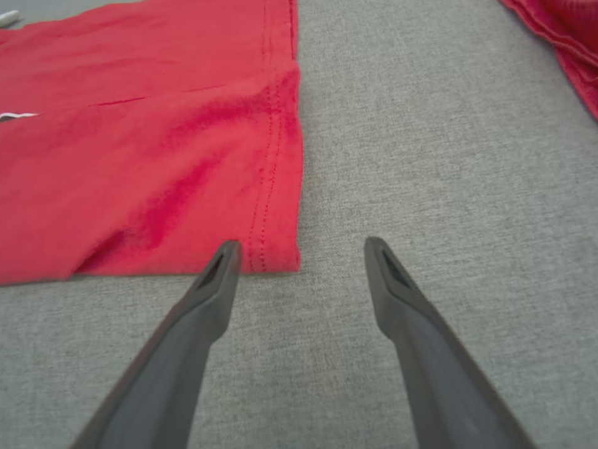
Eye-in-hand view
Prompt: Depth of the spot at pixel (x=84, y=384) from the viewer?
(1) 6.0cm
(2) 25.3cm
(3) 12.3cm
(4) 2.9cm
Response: (3)

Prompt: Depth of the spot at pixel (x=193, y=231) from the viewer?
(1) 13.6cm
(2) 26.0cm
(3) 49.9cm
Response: (1)

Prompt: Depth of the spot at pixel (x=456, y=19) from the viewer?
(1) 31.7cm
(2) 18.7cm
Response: (2)

